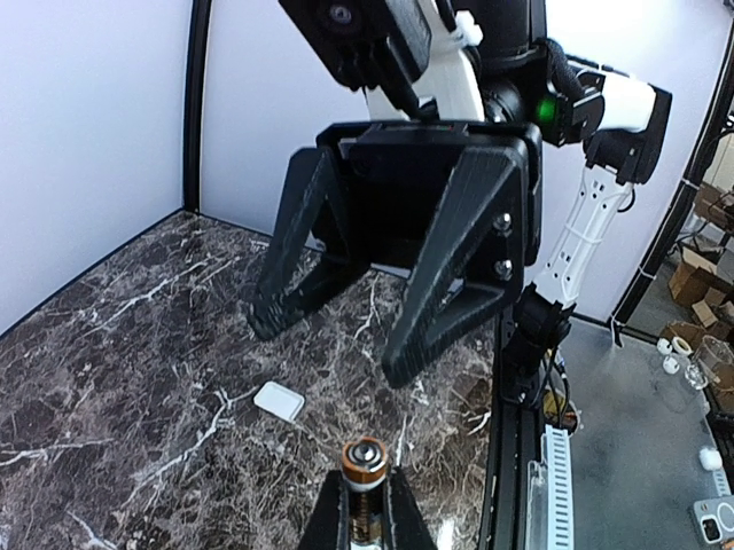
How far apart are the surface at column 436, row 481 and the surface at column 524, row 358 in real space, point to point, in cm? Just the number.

25

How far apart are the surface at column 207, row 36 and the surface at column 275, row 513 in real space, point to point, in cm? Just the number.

86

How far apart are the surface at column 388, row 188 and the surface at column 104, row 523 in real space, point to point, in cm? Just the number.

41

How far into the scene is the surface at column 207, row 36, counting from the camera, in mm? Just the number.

687

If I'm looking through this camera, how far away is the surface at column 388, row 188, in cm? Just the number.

16

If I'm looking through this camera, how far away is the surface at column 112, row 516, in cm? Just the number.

30

